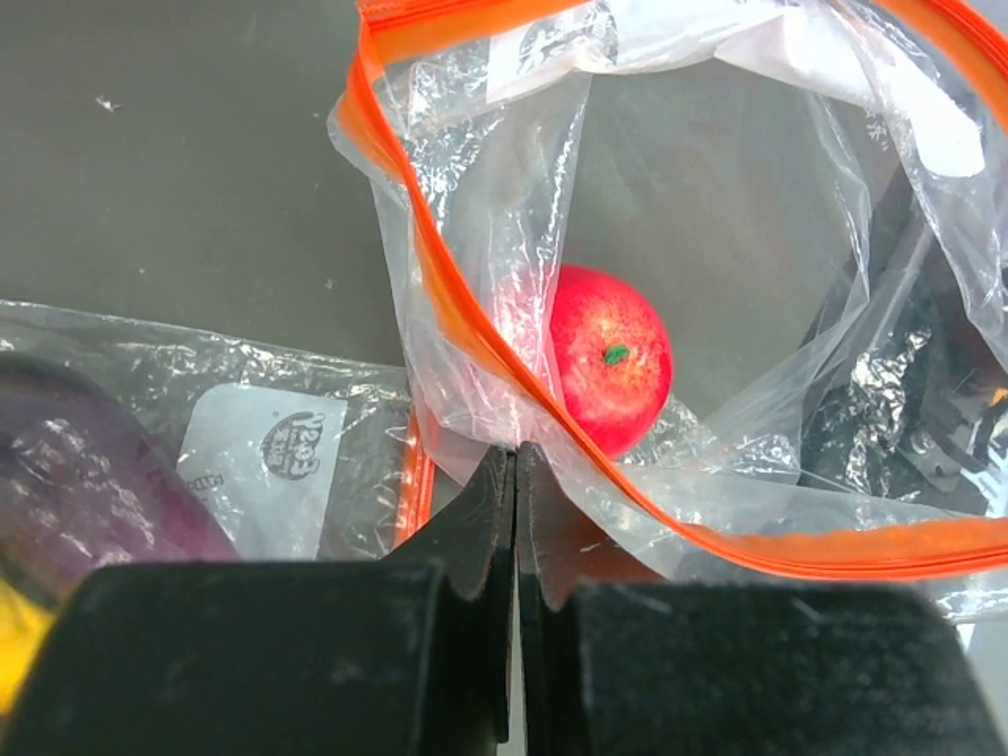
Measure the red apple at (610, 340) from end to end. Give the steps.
True size ≈ 6.2 cm
Endpoints: (597, 271), (632, 446)
Size in the image = √((632 - 597)² + (446 - 271)²) = 178 px
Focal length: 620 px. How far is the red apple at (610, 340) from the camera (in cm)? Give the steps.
Depth = focal length · true size / size in the image = 620 · 6.2 / 178 = 21.6 cm
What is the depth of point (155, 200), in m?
0.231
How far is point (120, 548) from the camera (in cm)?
16.9
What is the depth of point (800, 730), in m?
0.029
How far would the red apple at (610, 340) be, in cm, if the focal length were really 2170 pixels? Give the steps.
Depth = focal length · true size / size in the image = 2170 · 6.2 / 178 = 75.6 cm
